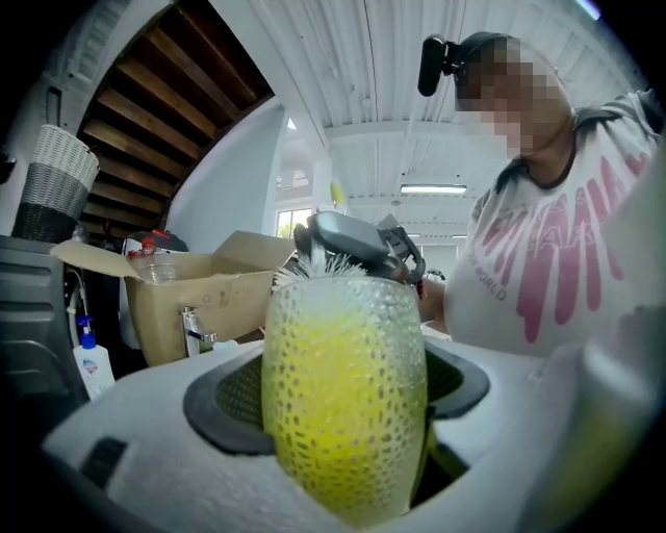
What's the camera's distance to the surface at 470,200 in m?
2.8
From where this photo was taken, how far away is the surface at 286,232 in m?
3.6
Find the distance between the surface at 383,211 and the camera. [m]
3.6
